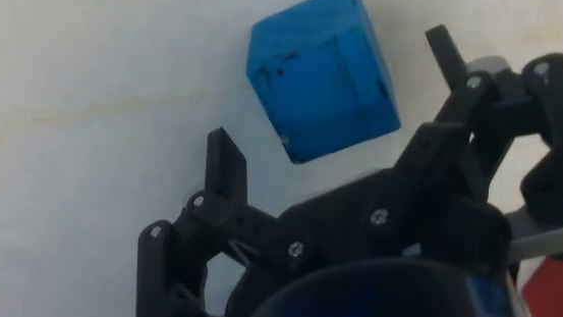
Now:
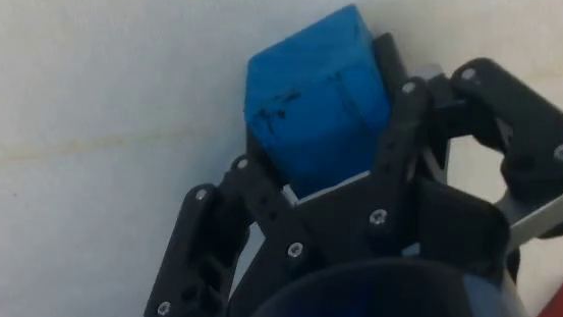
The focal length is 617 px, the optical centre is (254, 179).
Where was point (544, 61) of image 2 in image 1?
[534, 28]
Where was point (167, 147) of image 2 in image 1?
[182, 110]
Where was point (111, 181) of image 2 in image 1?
[129, 144]
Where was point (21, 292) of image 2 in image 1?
[42, 252]
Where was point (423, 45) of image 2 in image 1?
[421, 12]
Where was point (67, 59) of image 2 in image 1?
[91, 25]
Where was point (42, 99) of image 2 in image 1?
[67, 63]
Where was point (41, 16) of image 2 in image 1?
out of view
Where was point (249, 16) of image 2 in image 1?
out of view
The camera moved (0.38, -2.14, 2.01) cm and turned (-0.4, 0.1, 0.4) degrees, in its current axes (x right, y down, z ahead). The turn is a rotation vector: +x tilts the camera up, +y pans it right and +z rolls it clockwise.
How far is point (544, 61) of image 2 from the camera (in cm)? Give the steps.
In image 1: (534, 28)
Lens distortion: small
With the camera's turn undone = (534, 28) rotated by (0.4, -0.1, -0.4) degrees = (532, 22)
Shift in y = 22 − 61 = -39 px
Pixels from centre = 22 − 179 = -157 px
Depth = (focal length × move down − pixels from centre × move ahead) ÷ shift = (617 × (-2.14) − (-157) × 2.01) ÷ (-39) = (-1320.38 − (-315.57)) ÷ (-39) = -1004.81 ÷ (-39) = 25.8 cm
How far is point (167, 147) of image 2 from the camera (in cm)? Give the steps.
In image 1: (182, 110)
Lens distortion: small
With the camera's turn undone = (182, 110) rotated by (0.4, -0.1, -0.4) degrees = (180, 106)
Shift in y = 106 − 147 = -41 px
Pixels from centre = 106 − 179 = -73 px
Depth = (focal length × move down − pixels from centre × move ahead) ÷ shift = (617 × (-2.14) − (-73) × 2.01) ÷ (-41) = (-1320.38 − (-146.73)) ÷ (-41) = -1173.65 ÷ (-41) = 28.6 cm
